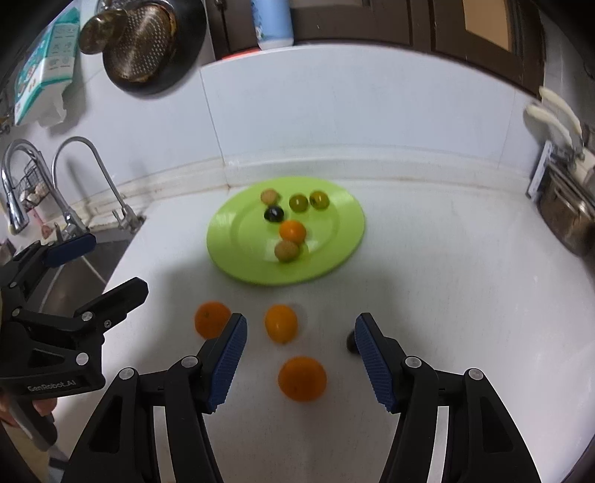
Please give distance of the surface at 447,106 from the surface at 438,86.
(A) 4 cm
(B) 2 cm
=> A
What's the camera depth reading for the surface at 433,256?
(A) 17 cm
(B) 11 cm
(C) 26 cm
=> C
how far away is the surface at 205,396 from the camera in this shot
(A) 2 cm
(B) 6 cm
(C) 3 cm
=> B
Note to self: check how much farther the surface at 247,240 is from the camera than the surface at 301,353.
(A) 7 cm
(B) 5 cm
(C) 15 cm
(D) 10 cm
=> D
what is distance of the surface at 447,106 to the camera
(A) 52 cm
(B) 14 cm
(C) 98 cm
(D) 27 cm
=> D
